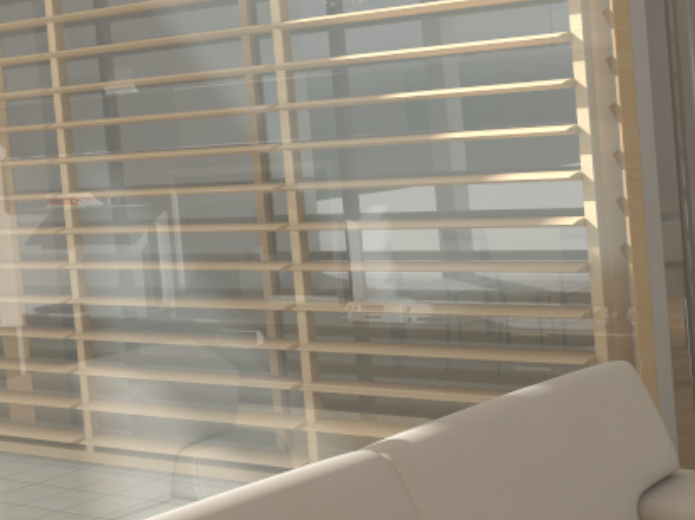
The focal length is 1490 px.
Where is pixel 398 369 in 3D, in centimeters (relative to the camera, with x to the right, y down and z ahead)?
(14, 29, 403)

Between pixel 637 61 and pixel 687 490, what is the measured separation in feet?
6.63

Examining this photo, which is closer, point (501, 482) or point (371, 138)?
point (501, 482)

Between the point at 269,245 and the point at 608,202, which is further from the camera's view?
the point at 608,202

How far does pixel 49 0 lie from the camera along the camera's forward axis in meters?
3.22

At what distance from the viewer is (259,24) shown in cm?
365

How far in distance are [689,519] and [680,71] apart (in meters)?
2.32

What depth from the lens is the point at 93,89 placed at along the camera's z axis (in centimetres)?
330

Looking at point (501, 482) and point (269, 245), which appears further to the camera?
point (269, 245)

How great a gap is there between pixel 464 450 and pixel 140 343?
85cm

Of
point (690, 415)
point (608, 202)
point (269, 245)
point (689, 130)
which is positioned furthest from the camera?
point (690, 415)

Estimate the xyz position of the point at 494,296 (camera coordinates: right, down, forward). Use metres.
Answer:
(0.43, 0.11, 4.33)

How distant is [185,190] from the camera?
3.49 metres

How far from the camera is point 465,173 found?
423 cm

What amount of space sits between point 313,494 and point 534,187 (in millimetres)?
2033

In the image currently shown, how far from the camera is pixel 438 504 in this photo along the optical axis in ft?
9.23

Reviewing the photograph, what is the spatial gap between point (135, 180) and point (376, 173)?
0.79 m

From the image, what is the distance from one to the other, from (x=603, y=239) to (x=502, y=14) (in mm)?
852

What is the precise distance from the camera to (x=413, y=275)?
407 cm

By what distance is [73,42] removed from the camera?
326cm

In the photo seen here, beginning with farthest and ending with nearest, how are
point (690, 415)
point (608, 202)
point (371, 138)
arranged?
point (690, 415) > point (608, 202) > point (371, 138)

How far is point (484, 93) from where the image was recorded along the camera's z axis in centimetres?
429

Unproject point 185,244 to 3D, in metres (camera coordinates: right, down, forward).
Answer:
(-0.37, -0.04, 3.49)
